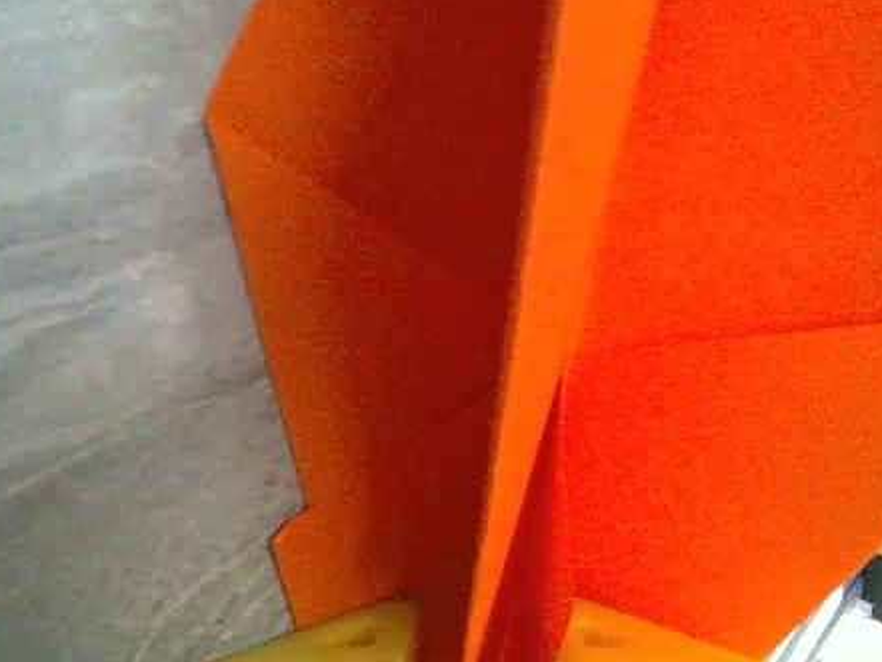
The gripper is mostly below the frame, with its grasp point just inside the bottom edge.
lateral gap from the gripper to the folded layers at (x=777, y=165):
27 mm right
